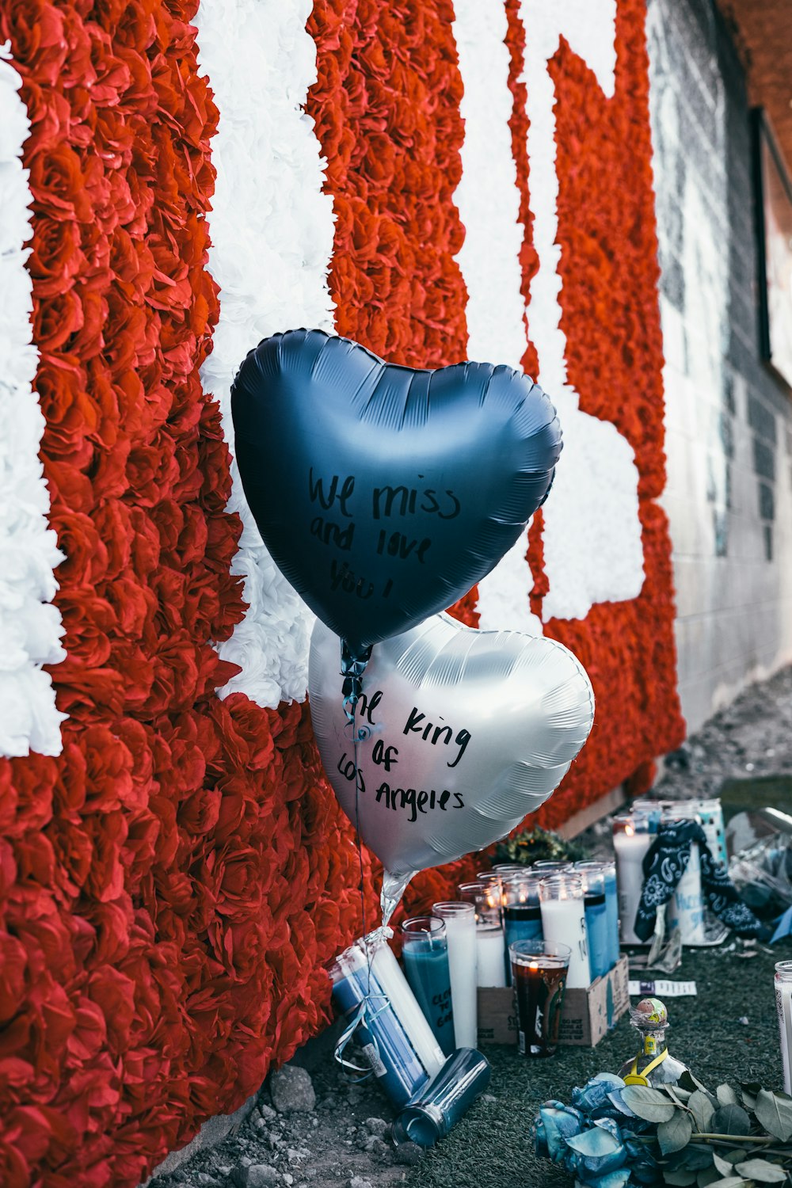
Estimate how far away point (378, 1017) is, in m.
1.62
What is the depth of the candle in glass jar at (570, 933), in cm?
189.0
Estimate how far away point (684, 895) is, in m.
2.40
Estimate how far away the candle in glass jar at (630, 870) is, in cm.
242.8
